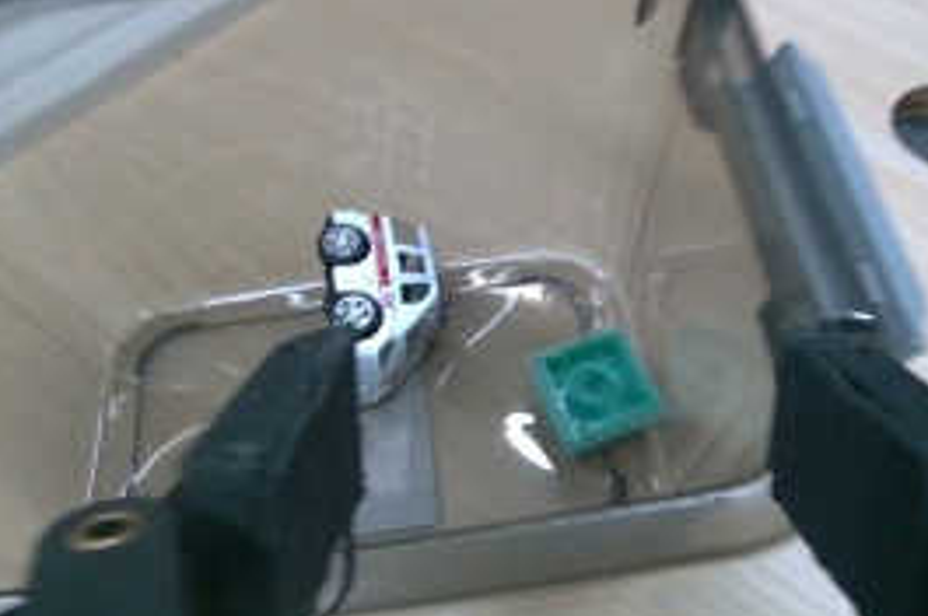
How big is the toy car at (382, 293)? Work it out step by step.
True size ≈ 5.8 cm
Edges: (355, 212), (408, 371)
Size in pixels = √((408 − 355)² + (371 − 212)²) = 168 px
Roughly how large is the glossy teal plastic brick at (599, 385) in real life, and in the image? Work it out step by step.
True size ≈ 3.5 cm
Edges: (544, 411), (643, 366)
Size in pixels = √((643 − 544)² + (411 − 366)²) = 109 px
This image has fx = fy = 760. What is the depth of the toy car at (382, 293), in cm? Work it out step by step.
Depth = focal length × true size / size in pixels = 760 × 5.8 / 168 = 26.2 cm
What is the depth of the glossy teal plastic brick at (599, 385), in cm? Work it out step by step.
Depth = focal length × true size / size in pixels = 760 × 3.5 / 109 = 24.4 cm
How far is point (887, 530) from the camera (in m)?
0.076
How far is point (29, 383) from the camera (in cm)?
29.0
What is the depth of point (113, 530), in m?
0.067
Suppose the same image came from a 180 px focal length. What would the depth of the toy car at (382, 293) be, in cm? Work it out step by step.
Depth = focal length × true size / size in pixels = 180 × 5.8 / 168 = 6.2 cm
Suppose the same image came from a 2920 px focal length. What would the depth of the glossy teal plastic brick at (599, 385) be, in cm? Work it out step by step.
Depth = focal length × true size / size in pixels = 2920 × 3.5 / 109 = 93.8 cm
